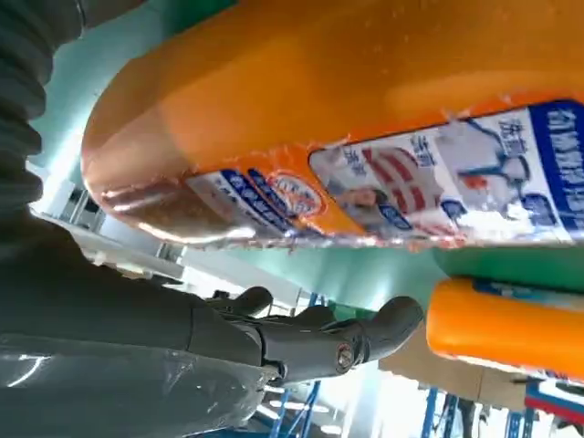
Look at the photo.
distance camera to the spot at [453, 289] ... 34 cm
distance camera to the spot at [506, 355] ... 30 cm
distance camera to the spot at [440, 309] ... 34 cm
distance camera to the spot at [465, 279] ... 34 cm
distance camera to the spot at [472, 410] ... 308 cm
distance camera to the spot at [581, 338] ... 26 cm
